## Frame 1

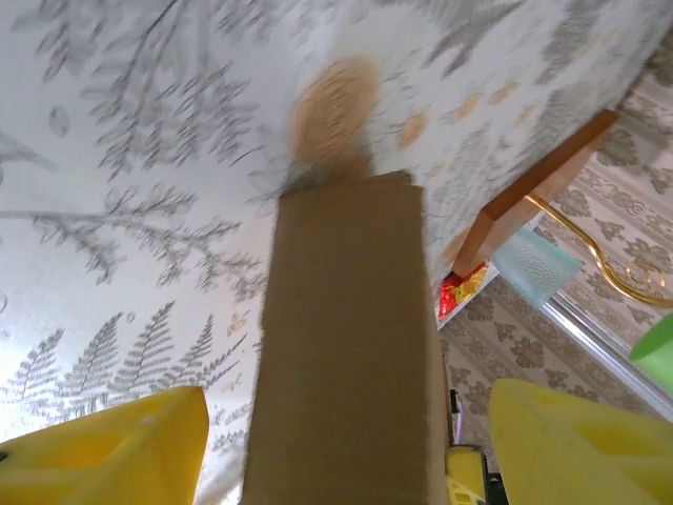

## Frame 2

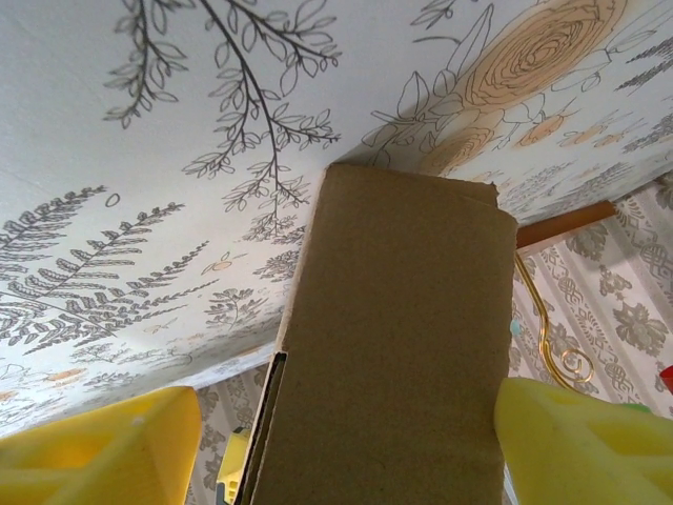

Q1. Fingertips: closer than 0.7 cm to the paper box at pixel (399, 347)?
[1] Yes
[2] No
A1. 2

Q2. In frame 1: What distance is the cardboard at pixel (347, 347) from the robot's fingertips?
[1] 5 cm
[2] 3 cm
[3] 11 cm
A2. 2

